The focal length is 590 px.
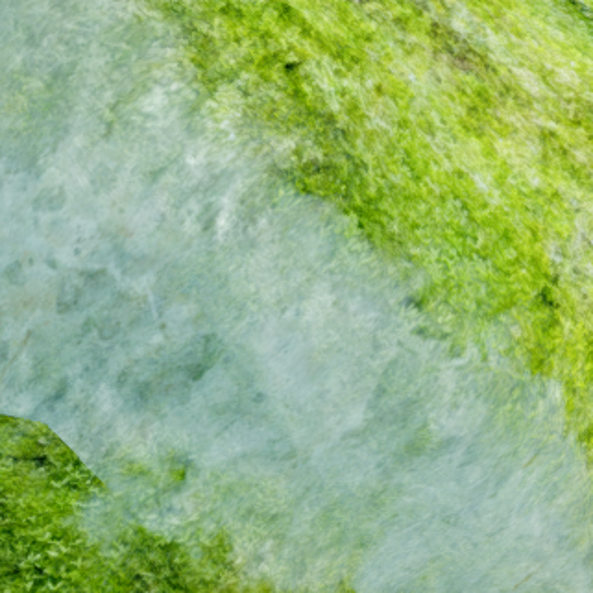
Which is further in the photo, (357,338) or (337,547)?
(337,547)

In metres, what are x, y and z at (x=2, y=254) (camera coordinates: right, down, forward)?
(-0.60, -0.09, 1.14)

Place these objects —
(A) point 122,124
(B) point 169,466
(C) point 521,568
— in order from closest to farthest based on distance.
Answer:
(A) point 122,124 < (B) point 169,466 < (C) point 521,568

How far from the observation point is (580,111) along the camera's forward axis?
6.20ft

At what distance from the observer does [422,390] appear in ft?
4.08

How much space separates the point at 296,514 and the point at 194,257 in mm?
604

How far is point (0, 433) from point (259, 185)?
750 mm

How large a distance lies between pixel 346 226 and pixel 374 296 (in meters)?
0.15

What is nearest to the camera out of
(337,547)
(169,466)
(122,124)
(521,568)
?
(122,124)

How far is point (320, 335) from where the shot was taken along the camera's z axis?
1175 millimetres

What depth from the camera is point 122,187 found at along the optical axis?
110cm

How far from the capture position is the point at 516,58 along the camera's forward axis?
185 cm

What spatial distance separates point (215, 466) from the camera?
1226 mm

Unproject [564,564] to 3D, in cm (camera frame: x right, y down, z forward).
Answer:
(64, 67, 151)

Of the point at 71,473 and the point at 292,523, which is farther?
the point at 292,523

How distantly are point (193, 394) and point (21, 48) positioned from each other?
0.74m

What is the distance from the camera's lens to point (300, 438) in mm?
1222

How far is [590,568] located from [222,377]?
107 cm

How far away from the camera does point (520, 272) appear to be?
1.43 metres

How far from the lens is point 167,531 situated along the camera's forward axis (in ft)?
3.88

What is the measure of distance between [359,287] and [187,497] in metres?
0.56

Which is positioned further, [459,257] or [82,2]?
[459,257]

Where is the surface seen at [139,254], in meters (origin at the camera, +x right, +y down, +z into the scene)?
(-0.30, -0.08, 1.12)
